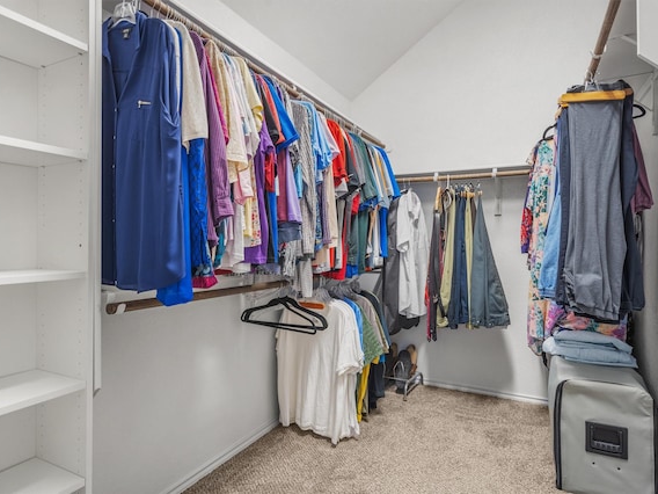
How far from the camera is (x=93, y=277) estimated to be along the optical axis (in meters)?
1.14

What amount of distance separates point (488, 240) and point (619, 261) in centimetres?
145

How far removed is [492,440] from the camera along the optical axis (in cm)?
244

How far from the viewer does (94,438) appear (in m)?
1.50

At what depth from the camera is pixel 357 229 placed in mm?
2502

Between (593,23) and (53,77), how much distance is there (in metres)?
3.28

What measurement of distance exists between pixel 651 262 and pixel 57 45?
8.78 feet

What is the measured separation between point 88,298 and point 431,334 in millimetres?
2406

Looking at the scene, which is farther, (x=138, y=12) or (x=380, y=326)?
(x=380, y=326)

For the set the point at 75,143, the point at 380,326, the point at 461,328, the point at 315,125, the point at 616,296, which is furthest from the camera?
the point at 461,328

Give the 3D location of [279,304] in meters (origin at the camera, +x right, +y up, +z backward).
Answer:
(-0.29, -0.34, -2.45)

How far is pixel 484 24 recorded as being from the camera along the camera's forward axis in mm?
3182

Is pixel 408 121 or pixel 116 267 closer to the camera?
pixel 116 267

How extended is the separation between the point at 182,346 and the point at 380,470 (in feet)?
3.82

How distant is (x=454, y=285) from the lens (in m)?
2.96

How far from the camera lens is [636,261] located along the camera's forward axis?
5.24ft

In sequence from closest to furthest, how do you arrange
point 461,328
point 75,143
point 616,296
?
point 75,143
point 616,296
point 461,328

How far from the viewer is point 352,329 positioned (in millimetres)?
2341

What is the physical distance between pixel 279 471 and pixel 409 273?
1.54 meters

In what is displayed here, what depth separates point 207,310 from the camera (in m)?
2.04

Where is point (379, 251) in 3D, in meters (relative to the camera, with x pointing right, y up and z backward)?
(0.33, -0.03, -2.76)

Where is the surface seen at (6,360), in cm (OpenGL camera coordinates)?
(-92, -32, -117)
